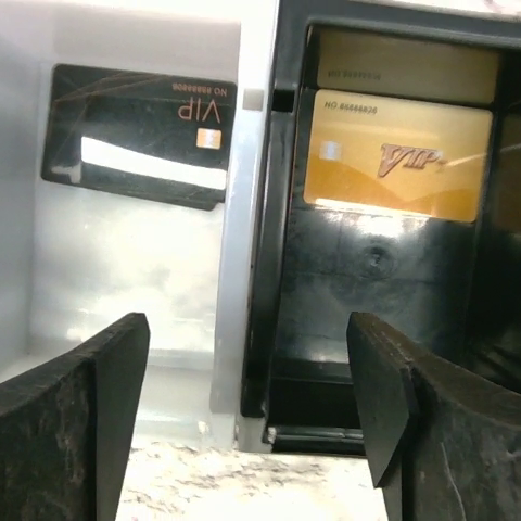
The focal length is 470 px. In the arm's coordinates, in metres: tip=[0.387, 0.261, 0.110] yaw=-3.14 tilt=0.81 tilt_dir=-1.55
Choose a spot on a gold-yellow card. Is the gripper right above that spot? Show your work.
Gold-yellow card: at (396, 149)
Spot straight below the gripper: (250, 316)
Gap right in the image ≈ 0.069 m
Gap up in the image ≈ 0.069 m
Image right, in the arm's axes = (cos(yaw), sin(yaw)) = (cos(-3.14), sin(-3.14)) = (-1.000, -0.002)
Image up, in the arm's axes = (-sin(yaw), cos(yaw)) = (0.002, -1.000)
Move = gap right × image right + gap up × image up = 0.069 × (-1.000, -0.002) + 0.069 × (0.002, -1.000) = (-0.069, -0.069) m
Goal = tip + move = (0.387, 0.261) + (-0.069, -0.069) = (0.318, 0.192) m
Length of the move = √((-0.069)² + (-0.069)²) = 0.098 m
Lined up (within 0.02 m)? 0.098 ≥ 0.02, so no
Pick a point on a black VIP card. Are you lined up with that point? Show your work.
Black VIP card: at (140, 125)
Spot straight below the gripper: (250, 316)
Gap right in the image ≈ -0.055 m
Gap up in the image ≈ 0.079 m
Image right, in the arm's axes = (cos(yaw), sin(yaw)) = (cos(-3.14), sin(-3.14)) = (-1.000, -0.002)
Image up, in the arm's axes = (-sin(yaw), cos(yaw)) = (0.002, -1.000)
Move = gap right × image right + gap up × image up = -0.055 × (-1.000, -0.002) + 0.079 × (0.002, -1.000) = (0.055, -0.079) m
Goal = tip + move = (0.387, 0.261) + (0.055, -0.079) = (0.442, 0.182) m
Length of the move = √(0.055² + (-0.079)²) = 0.096 m
Lined up (within 0.02 m)? 0.096 ≥ 0.02, so no
